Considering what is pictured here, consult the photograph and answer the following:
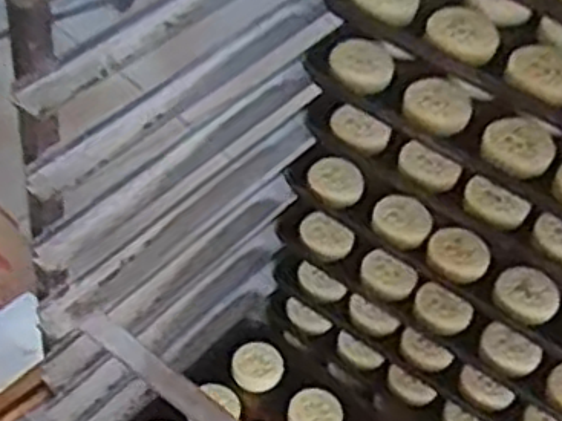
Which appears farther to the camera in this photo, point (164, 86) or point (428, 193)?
point (428, 193)

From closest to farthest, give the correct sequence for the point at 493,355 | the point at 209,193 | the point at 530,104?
the point at 530,104, the point at 209,193, the point at 493,355

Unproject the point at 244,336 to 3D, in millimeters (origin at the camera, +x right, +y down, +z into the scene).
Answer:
(-53, 180, 1321)

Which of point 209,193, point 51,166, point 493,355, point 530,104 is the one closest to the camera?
point 51,166

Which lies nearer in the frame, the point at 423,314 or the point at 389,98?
the point at 389,98

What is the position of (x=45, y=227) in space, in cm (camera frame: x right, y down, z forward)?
(-21.9, 1.5, 83.9)

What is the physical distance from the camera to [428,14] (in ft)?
3.239

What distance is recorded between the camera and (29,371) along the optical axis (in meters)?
1.065

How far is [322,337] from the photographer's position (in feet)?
4.663

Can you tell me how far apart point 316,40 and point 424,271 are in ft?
1.059

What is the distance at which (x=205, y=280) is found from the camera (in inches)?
45.46

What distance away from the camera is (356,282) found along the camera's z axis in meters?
1.225

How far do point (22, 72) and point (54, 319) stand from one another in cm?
28.8

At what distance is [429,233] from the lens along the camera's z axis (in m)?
1.149

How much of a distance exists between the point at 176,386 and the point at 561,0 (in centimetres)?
50.7

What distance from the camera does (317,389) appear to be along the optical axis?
1285 millimetres

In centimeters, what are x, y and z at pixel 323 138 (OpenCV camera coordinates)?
(5.4, -9.2, 119.6)

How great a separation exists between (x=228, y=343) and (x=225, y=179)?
1.096ft

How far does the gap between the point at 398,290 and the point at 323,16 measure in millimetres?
385

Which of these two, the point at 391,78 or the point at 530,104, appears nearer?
the point at 530,104

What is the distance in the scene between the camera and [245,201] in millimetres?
1137

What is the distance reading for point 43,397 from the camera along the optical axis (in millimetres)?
1048

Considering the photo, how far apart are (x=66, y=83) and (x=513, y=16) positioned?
542 millimetres
